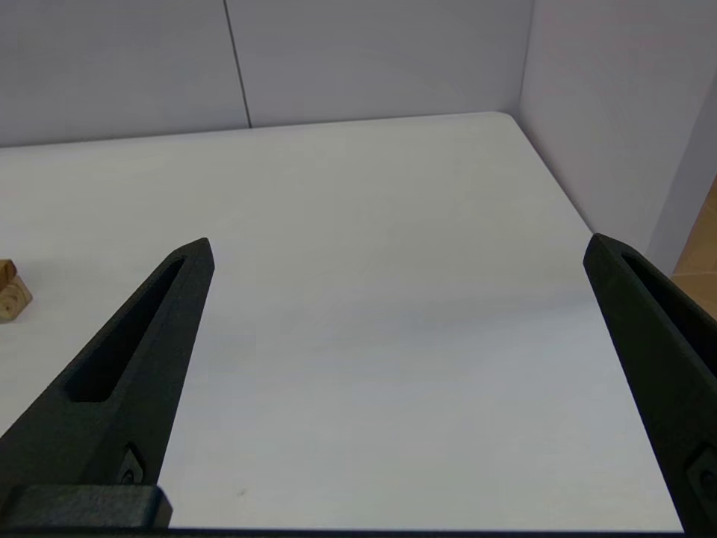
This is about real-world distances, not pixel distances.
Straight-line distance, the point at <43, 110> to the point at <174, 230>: 0.369 meters.
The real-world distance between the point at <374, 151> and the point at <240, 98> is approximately 0.218 meters.
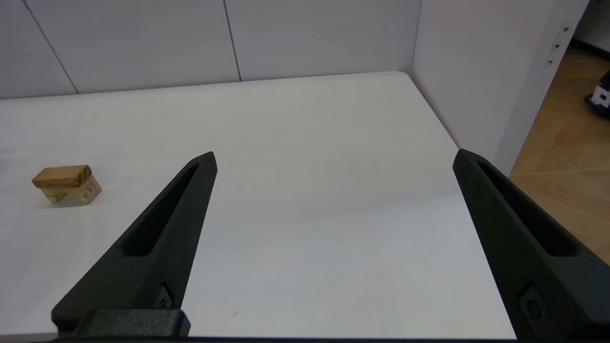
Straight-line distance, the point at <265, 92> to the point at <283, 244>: 0.414 meters.
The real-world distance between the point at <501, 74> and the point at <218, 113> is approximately 0.463 meters.
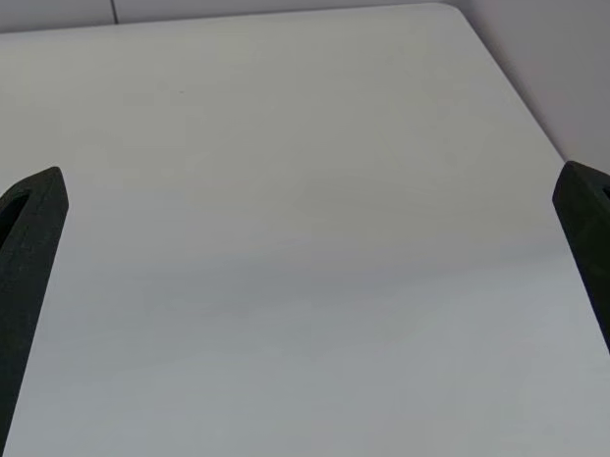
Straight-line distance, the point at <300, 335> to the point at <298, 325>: 0.008 meters.
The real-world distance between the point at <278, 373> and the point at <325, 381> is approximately 0.024 meters.
